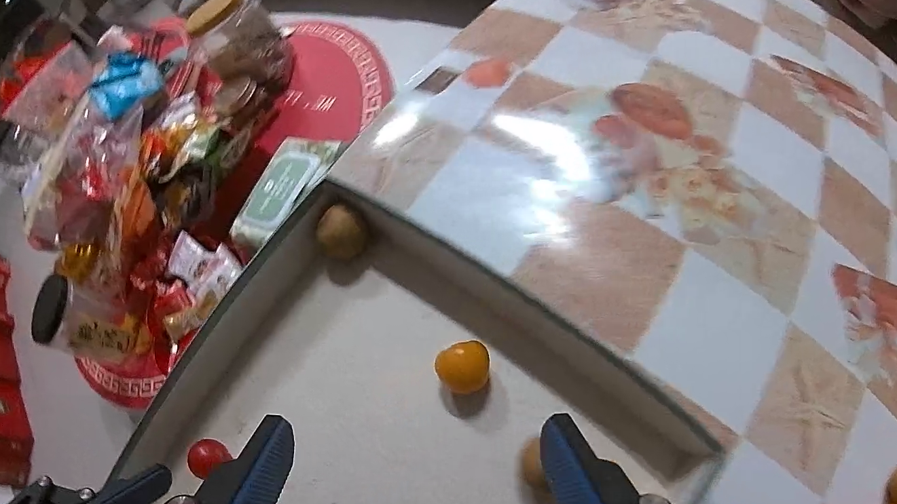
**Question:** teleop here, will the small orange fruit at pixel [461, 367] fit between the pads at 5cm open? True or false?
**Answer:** true

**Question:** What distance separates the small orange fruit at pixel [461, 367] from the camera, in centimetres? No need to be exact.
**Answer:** approximately 16cm

